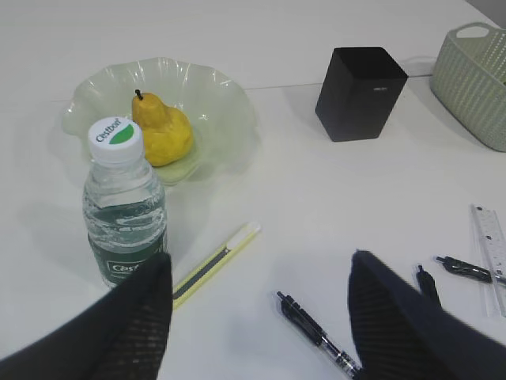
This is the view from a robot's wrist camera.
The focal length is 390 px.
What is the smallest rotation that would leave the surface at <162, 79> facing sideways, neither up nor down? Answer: about 39 deg
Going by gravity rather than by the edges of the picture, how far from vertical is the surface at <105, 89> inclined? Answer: about 37 deg
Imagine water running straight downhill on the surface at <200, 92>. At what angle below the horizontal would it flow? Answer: about 54 deg
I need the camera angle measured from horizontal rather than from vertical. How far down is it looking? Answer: about 49 deg
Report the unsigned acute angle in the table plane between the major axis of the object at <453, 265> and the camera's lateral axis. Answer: about 12 deg
